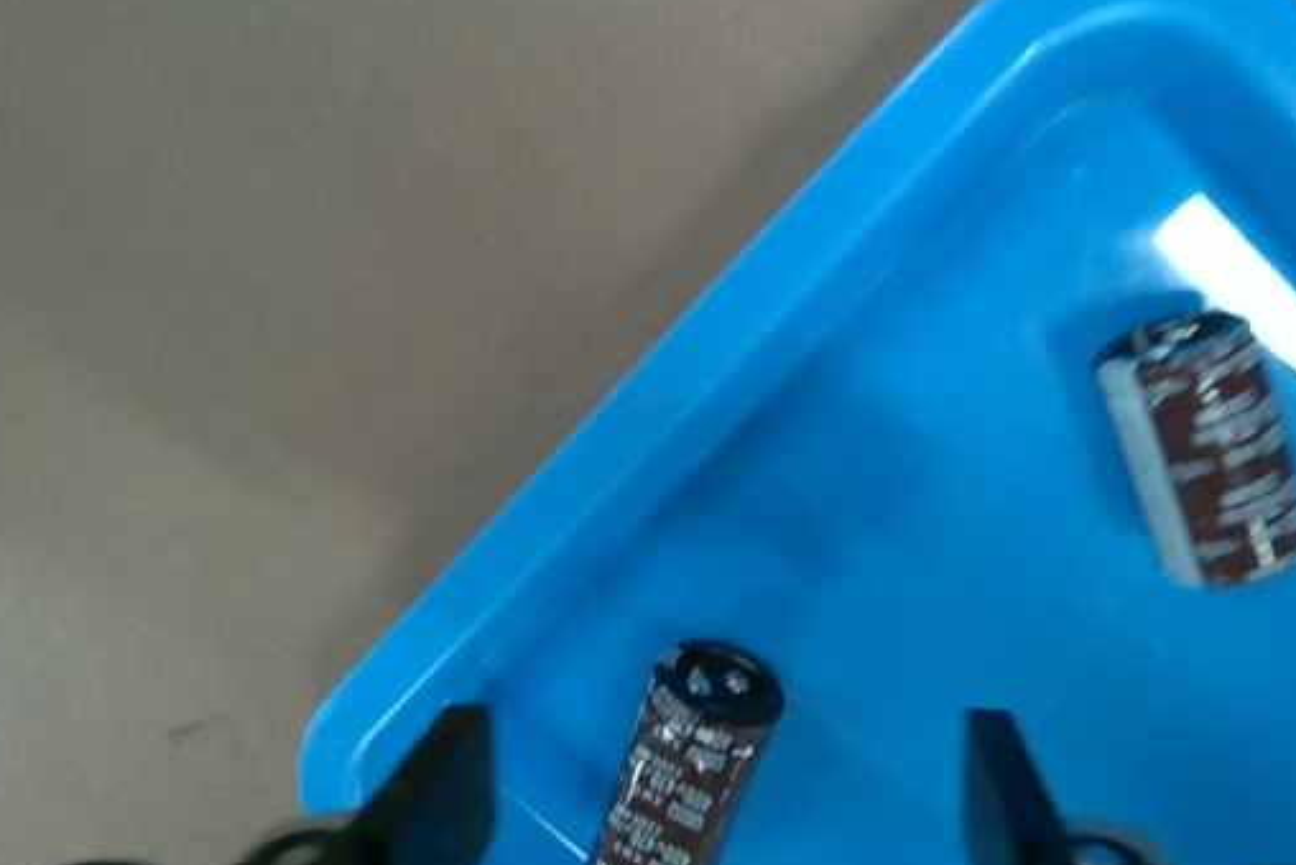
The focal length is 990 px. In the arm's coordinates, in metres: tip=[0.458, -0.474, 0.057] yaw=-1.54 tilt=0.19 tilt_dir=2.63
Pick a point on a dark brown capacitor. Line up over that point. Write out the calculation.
Dark brown capacitor: pixel (710, 710)
Going straight down, the gripper lands at: (769, 612)
Gap right in the picture: about -0.010 m
Gap up in the picture: about -0.012 m
Picture right, in the arm's axes = (cos(yaw), sin(yaw)) = (cos(-1.54), sin(-1.54)) = (0.031, -1.000)
Picture up, in the arm's axes = (-sin(yaw), cos(yaw)) = (1.000, 0.031)
Move = gap right * picture right + gap up * picture up = -0.010 * (0.031, -1.000) + (-0.012) * (1.000, 0.031) = (-0.012, 0.010) m
New position = tip + move = (0.458, -0.474) + (-0.012, 0.010) = (0.446, -0.464) m
Length of the move = sqrt((-0.012)^2 + 0.010^2) = 0.016 m
Lined up to begin with (within 0.02 m)? 0.016 < 0.02, so yes
